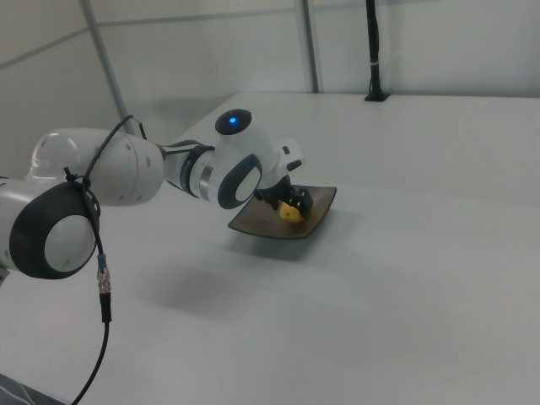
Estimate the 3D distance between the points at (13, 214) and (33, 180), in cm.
7.4
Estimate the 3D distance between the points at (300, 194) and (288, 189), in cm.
3.0
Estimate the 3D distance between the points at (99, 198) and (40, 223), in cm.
13.2
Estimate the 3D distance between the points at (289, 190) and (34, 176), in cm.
56.6
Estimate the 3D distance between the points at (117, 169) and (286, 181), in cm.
45.5
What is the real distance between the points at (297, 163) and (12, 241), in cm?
58.7
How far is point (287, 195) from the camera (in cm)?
110.8
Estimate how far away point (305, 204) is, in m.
1.11
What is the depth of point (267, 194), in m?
1.08
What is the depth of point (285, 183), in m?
1.08
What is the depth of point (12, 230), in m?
0.57
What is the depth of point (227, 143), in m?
0.91
